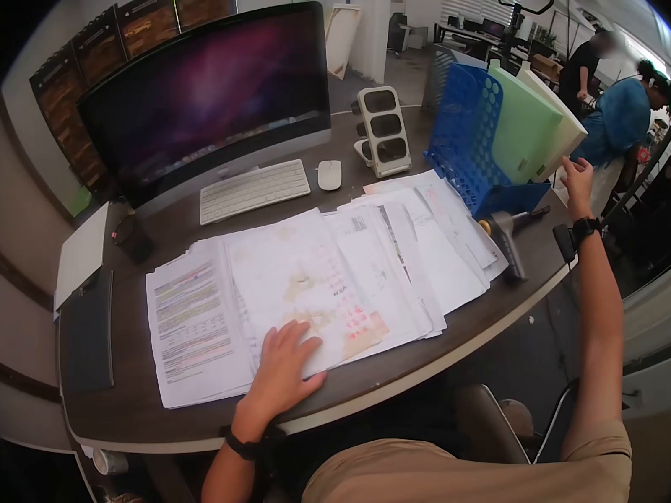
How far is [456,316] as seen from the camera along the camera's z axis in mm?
428

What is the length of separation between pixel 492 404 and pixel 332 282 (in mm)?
478

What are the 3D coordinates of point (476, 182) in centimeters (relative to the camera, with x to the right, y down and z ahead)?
(32.7, -16.8, 52.2)

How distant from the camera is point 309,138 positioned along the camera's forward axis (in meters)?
0.58

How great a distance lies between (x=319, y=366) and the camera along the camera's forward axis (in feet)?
1.27

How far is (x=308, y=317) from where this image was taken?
17.29 inches

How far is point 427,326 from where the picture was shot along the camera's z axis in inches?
16.46

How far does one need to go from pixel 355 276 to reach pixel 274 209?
254 mm

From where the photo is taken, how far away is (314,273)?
47.9 centimetres

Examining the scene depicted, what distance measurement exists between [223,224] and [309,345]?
0.36 metres

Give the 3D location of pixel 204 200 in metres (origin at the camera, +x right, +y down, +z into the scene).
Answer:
(-0.346, -0.136, 0.603)

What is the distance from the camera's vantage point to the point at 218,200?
0.60 m

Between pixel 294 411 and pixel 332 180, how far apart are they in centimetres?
50.3

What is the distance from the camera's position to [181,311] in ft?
1.40

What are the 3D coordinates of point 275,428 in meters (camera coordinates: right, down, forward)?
(-0.104, 0.284, 0.335)

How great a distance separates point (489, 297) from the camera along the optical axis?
452 millimetres

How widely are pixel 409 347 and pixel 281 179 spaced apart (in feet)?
1.59

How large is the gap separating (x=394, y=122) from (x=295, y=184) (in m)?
0.30
